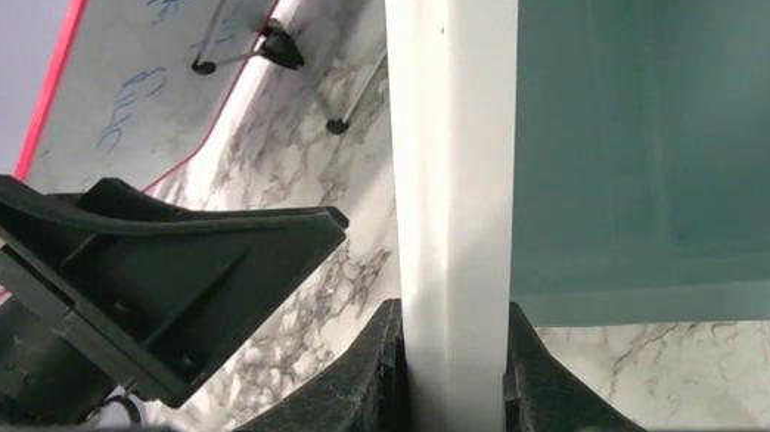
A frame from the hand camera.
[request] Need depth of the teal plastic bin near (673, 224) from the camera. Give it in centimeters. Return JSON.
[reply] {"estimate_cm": 35.9}
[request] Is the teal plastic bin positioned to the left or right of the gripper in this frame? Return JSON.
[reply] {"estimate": "right"}
